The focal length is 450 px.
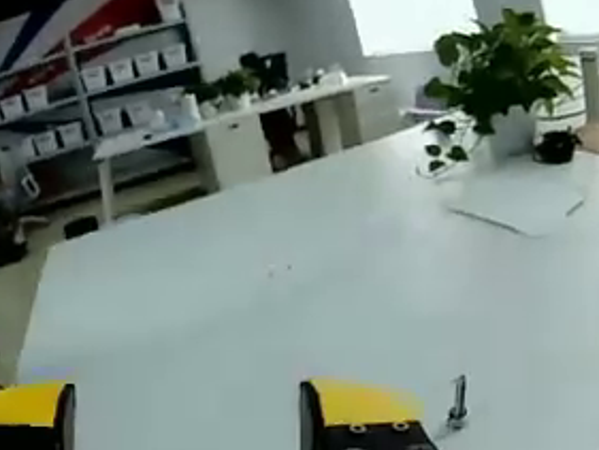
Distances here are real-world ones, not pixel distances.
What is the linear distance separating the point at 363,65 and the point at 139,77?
2645mm

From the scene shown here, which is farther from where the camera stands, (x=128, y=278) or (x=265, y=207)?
(x=265, y=207)

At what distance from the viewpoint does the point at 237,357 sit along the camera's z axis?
57.4 centimetres

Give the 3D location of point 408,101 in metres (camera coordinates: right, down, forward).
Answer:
(1.000, -1.052, 3.833)

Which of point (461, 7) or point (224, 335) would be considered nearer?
point (224, 335)

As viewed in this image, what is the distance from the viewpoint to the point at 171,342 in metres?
0.626

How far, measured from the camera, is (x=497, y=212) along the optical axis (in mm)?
801

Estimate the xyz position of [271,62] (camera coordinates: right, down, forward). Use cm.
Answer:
(-20.7, -143.8, 386.5)

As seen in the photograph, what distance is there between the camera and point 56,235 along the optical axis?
3.983 m

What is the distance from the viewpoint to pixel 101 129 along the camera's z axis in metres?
4.958

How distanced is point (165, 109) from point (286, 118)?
1.170 metres

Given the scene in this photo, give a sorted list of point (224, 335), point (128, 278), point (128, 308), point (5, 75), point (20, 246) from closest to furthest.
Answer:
1. point (224, 335)
2. point (128, 308)
3. point (128, 278)
4. point (20, 246)
5. point (5, 75)

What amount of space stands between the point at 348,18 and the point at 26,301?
393.9 cm

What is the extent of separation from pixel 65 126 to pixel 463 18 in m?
4.497

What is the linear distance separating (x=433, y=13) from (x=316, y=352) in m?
3.301

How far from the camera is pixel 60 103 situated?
185.60 inches

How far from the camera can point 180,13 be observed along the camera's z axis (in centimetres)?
498.0

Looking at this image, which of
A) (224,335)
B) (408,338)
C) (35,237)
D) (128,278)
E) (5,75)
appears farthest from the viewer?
(5,75)

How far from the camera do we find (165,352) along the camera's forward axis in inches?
23.79

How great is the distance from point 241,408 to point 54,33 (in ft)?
18.961

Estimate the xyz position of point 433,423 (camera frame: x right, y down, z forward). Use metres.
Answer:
(0.144, 0.195, 0.409)

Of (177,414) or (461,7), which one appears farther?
(461,7)

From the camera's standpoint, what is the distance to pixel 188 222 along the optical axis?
1.124 m
